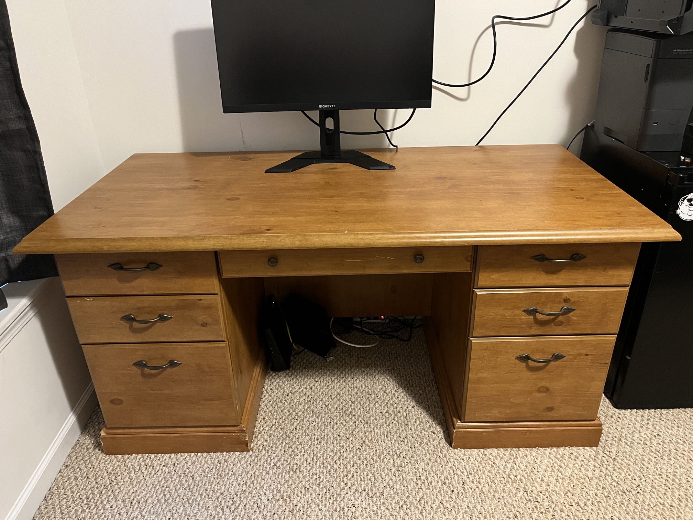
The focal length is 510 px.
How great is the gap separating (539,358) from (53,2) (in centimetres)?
169

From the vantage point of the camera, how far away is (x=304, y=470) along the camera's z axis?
4.54 feet

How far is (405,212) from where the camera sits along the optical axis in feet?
3.92

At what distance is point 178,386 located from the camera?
1.35 m

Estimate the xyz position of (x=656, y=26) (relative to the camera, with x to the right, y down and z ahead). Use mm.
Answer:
(763, -573, 1256)

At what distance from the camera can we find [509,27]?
1579 millimetres

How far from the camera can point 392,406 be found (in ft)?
5.24

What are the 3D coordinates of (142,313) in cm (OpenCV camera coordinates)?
(-50, 13, 126)

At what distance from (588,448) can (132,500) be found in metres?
1.24

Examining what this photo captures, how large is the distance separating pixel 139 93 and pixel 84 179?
33 centimetres

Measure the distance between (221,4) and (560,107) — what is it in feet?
3.60

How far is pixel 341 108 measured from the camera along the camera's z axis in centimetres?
147

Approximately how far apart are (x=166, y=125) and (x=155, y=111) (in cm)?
5

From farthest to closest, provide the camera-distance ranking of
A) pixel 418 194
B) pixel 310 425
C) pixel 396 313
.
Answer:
pixel 396 313 → pixel 310 425 → pixel 418 194

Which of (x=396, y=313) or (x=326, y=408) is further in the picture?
(x=396, y=313)

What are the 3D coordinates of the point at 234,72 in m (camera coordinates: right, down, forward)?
(-0.32, -0.53, 1.45)

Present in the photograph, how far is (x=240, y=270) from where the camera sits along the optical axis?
1.21 meters

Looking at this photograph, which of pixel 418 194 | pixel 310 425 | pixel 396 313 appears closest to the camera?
pixel 418 194

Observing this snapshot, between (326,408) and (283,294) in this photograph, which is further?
(283,294)

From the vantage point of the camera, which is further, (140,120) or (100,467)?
(140,120)

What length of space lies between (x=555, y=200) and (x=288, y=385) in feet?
3.32

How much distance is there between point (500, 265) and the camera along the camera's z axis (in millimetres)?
1195

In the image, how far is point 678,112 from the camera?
1345 millimetres
